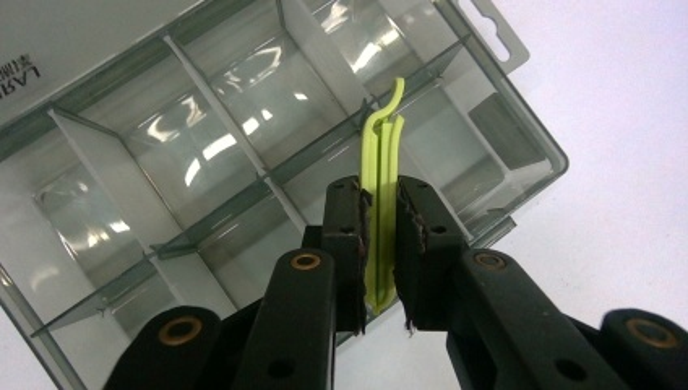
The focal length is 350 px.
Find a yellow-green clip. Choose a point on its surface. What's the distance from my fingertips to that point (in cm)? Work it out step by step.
Where the fingertips would meet: at (374, 218), depth ≈ 11.4 cm
Yellow-green clip: at (380, 129), depth ≈ 8.7 cm
Forward = object depth - fingertip depth = 8.7 - 11.4 = -2.7 cm
Right of the fingertips ≈ -0.1 cm
Down from the fingertips ≈ -2.4 cm
Straight-line distance = √(forward² + right² + down²) = √((-2.7)² + (-0.1)² + (-2.4)²) = 3.6 cm
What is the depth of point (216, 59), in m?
0.162
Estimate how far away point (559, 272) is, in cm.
17.3
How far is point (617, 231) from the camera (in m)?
0.176
